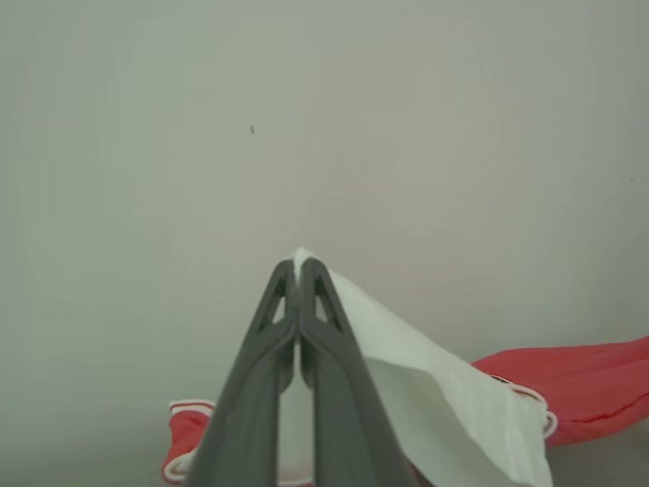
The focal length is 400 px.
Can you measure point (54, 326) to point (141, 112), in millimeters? about 200 mm
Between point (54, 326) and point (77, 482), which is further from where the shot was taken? point (54, 326)
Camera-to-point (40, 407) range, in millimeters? about 329 mm
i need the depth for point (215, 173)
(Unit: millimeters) about 357 mm
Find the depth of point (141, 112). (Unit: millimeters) about 317 mm
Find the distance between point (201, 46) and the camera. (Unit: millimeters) about 327 mm
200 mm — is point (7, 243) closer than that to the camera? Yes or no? no
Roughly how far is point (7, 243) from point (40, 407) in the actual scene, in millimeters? about 156 mm
